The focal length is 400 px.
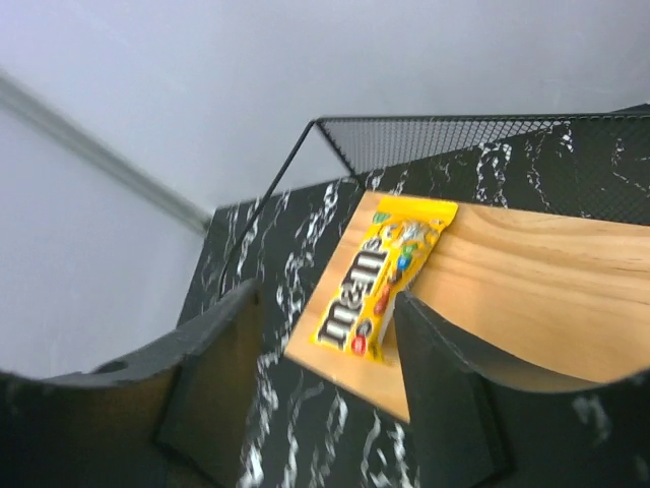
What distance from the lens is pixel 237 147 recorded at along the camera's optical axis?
0.597m

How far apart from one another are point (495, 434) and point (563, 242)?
21.0 centimetres

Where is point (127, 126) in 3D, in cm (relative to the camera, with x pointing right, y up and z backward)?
(-30.1, 18.2, -58.9)

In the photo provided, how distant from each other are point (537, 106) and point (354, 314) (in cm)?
35.4

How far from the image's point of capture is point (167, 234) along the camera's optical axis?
0.740m

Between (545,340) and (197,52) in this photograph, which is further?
(197,52)

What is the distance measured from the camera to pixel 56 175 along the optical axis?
23.15 inches

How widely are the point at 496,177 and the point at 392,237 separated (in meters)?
0.259

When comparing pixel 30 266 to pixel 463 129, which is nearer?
pixel 463 129

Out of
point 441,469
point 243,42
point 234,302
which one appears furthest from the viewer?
point 243,42

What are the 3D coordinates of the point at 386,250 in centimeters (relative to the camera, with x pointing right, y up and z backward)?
(4.0, -0.2, -27.5)

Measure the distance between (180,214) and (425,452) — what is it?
2.391 ft

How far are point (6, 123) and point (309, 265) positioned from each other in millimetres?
461

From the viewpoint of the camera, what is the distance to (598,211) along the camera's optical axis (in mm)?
391

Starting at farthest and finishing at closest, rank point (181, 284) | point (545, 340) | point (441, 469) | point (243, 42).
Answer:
1. point (181, 284)
2. point (243, 42)
3. point (545, 340)
4. point (441, 469)

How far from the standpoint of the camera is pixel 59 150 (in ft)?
1.952

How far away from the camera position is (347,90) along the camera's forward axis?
47.1cm

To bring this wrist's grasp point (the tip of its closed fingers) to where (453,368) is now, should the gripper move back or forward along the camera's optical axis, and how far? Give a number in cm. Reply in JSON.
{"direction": "back", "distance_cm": 7.0}

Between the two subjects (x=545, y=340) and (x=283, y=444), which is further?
(x=283, y=444)

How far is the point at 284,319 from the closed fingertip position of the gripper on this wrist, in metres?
0.409

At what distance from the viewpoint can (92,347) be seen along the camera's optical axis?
1.993ft

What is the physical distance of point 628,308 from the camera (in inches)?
7.91

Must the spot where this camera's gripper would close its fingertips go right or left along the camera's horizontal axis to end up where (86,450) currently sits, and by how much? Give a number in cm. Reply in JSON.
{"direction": "left", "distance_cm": 2.9}

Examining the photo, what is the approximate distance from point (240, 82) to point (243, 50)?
0.159ft

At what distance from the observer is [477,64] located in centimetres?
41.4

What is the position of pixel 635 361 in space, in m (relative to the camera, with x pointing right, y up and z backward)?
(0.147, -0.054, -0.189)

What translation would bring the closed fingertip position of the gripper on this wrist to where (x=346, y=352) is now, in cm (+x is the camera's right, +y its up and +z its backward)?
(1.3, -4.6, -10.0)
